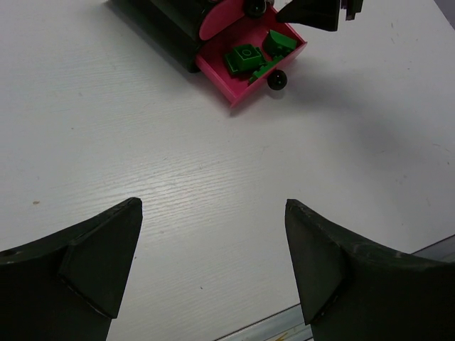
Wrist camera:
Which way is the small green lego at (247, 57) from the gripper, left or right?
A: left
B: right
B
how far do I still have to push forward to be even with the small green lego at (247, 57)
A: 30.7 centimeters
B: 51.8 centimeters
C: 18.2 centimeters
A
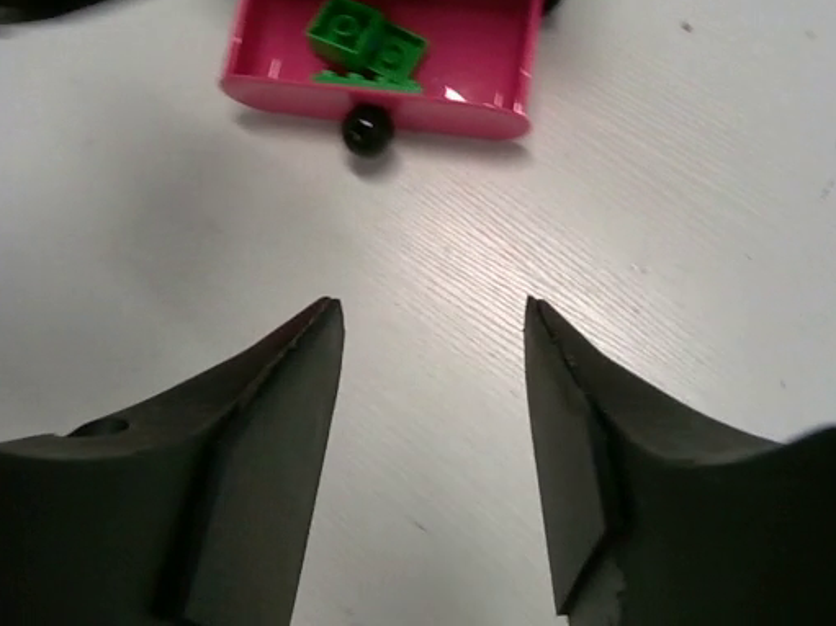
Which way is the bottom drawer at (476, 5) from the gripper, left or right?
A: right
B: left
A
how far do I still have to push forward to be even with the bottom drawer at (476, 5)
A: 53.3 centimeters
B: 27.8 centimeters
B
